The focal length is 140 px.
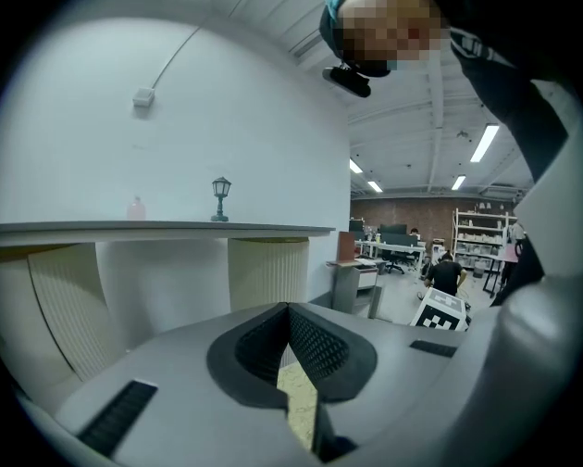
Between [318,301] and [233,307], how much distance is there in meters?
1.10

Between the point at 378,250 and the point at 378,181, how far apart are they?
8.379 feet

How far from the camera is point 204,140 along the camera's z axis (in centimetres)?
53.6

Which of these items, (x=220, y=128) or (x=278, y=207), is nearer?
(x=220, y=128)

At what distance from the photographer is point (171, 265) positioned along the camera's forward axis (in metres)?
0.51

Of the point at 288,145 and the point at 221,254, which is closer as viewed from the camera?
the point at 221,254

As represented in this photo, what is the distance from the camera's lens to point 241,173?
2.273 ft

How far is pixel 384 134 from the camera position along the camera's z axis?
6.506 feet

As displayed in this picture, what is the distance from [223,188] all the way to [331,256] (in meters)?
1.20

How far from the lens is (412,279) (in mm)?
2531

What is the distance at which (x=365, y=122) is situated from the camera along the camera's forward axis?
1.81 metres

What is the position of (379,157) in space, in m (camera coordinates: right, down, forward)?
(2.208, -1.891, 2.912)

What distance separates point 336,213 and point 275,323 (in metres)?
1.42

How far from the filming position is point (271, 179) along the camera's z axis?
0.83 meters

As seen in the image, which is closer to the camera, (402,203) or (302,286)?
(302,286)

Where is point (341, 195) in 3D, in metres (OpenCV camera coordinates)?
(0.537, -0.418, 1.443)

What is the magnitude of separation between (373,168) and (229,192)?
14.054 ft

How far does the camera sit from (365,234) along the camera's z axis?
133.53 inches

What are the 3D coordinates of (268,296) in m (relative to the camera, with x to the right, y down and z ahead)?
(-0.063, 0.173, 0.365)

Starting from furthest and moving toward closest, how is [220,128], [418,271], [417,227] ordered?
[417,227], [418,271], [220,128]

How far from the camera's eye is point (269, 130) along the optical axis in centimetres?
77.3

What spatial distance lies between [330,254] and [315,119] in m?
1.32

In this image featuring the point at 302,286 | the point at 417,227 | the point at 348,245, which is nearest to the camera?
the point at 302,286
